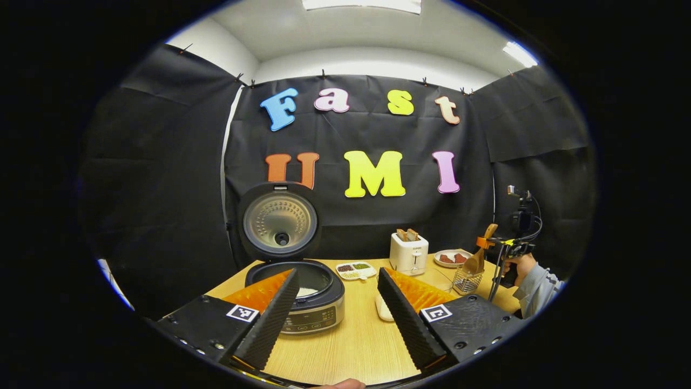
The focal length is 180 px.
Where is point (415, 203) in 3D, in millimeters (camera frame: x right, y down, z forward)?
(395, 43, 895)

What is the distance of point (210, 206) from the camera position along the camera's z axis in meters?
0.73

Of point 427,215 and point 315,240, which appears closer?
point 315,240

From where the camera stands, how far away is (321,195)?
0.89 metres

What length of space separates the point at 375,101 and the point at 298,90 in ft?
1.68

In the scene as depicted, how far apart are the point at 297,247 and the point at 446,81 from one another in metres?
1.78

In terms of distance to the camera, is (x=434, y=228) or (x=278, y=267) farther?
(x=434, y=228)

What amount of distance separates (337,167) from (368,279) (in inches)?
24.97

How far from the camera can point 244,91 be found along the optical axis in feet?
2.83

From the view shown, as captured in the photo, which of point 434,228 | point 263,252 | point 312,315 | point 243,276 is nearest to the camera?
point 312,315

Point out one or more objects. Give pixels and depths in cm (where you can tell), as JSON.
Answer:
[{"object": "wire chopstick holder", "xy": [463, 281]}, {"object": "rice cooker", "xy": [302, 297], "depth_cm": 26.2}, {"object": "wooden spoon", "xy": [476, 259]}, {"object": "small divided dish", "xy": [356, 268], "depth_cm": 66.7}, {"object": "white toaster", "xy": [409, 254], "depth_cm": 54.9}]

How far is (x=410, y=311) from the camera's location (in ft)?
0.23

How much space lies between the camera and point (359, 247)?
0.88 m

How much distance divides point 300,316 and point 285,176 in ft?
2.57

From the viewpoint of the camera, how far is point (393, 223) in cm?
89.1

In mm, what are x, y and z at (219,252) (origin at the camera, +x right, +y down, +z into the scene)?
(-707, 360, 738)

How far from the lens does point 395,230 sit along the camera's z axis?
891 mm

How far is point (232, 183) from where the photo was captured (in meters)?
0.85
